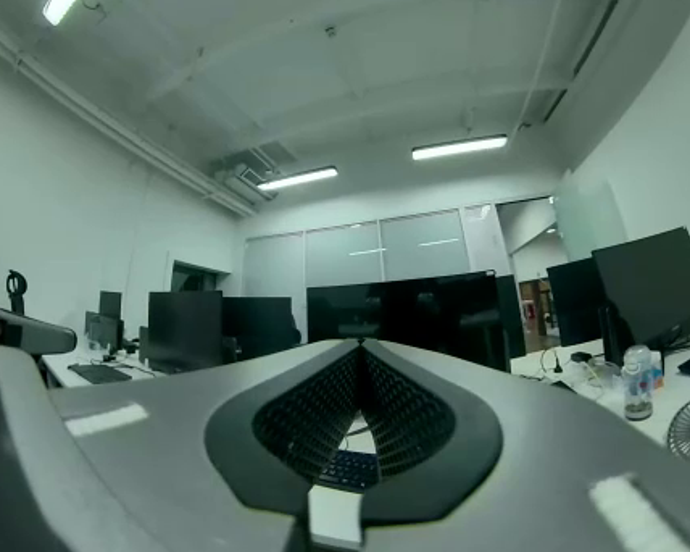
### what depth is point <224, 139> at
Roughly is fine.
306 cm

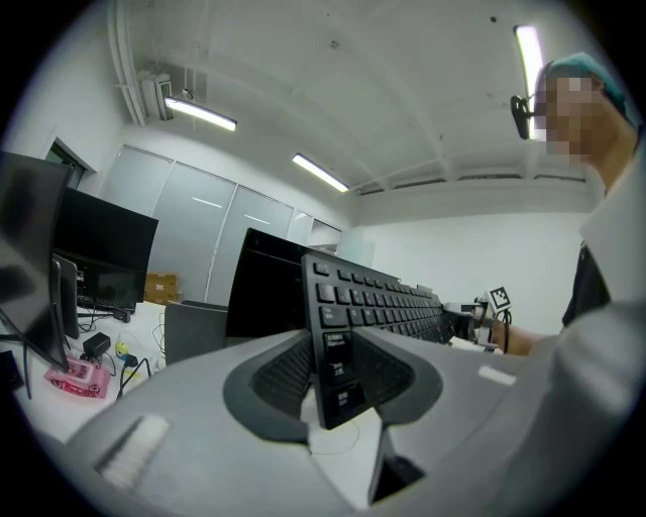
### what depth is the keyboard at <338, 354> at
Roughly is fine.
10 cm

